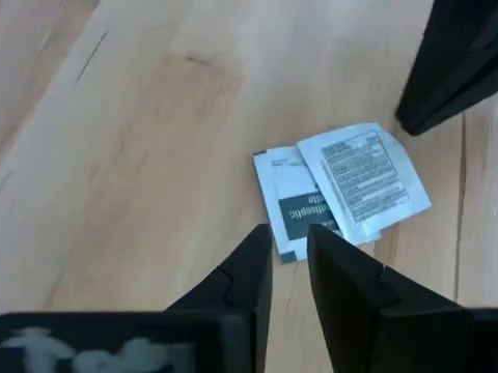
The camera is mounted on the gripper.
Q1. Fingertips to the small white packet located at (x=357, y=160), what's the distance? Tell me briefly.
A1. Approximately 8.6 cm.

Q2. how much to nudge the hand left or right for the thin white packet located at (x=298, y=207)
Tell me briefly.
A2. Maybe 0.5 cm to the right.

Q3. Advance the TCP 2.4 cm along its approach direction: would it remain short of the thin white packet located at (x=298, y=207)?
A3. Yes

